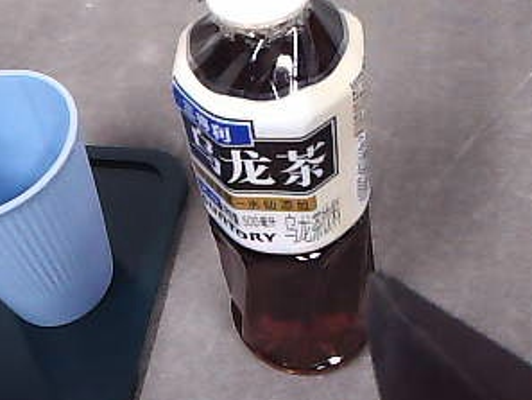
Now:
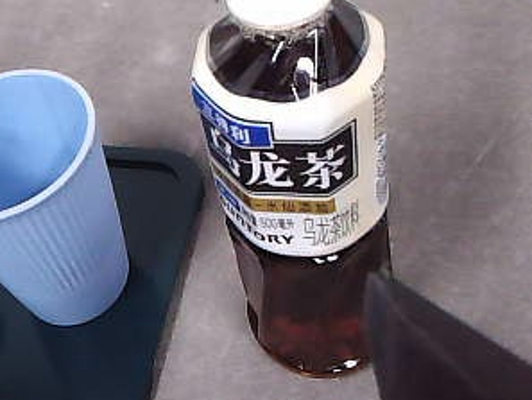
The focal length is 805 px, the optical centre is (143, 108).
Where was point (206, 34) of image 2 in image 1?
[187, 34]
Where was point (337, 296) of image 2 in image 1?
[320, 294]
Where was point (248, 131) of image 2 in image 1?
[228, 130]
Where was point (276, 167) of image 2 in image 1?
[257, 165]
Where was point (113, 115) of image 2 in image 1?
[97, 116]
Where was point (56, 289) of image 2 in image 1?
[40, 290]
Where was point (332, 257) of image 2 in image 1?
[314, 254]
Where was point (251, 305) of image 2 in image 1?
[235, 303]
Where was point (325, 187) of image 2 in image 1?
[305, 185]
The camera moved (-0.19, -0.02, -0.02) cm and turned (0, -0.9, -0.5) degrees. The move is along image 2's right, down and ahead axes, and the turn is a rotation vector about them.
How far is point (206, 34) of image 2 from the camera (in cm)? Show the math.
In image 1: (187, 34)
Lens distortion: small
Corrected for the turn = (187, 34) rotated by (0, 0.9, 0.5) degrees = (200, 34)
Shift in x = 200 - 206 = -6 px, too small to triangulate
Depth by eye ≈ 25.9 cm
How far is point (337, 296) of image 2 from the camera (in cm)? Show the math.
In image 1: (320, 294)
Lens distortion: small
Corrected for the turn = (320, 294) rotated by (0, 0.9, 0.5) degrees = (332, 296)
Shift in x = 332 - 337 = -5 px, too small to triangulate
Depth by eye ≈ 30.6 cm
